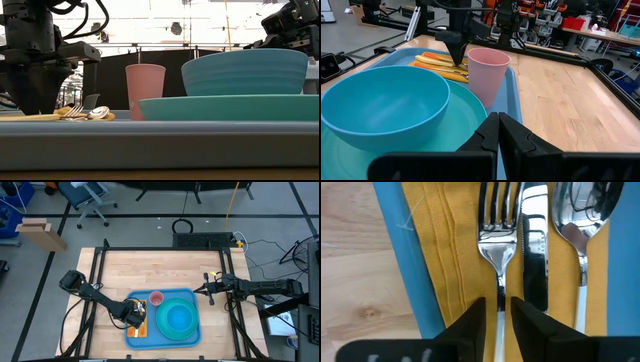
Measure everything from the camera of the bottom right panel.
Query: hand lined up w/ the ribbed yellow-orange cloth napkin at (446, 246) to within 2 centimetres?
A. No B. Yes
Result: A
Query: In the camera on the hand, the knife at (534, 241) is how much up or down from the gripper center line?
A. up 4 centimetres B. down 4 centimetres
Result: A
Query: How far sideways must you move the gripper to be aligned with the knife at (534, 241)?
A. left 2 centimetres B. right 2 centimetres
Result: B
